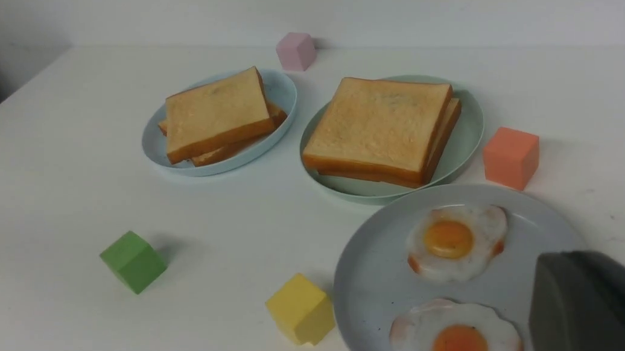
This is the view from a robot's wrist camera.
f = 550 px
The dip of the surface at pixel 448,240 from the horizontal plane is 3°.
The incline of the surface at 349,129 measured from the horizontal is 8°.
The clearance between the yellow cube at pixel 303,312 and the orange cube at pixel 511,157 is 0.179 m.
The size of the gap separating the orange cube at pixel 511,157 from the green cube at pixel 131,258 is 0.298 m.
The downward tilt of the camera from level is 40°.
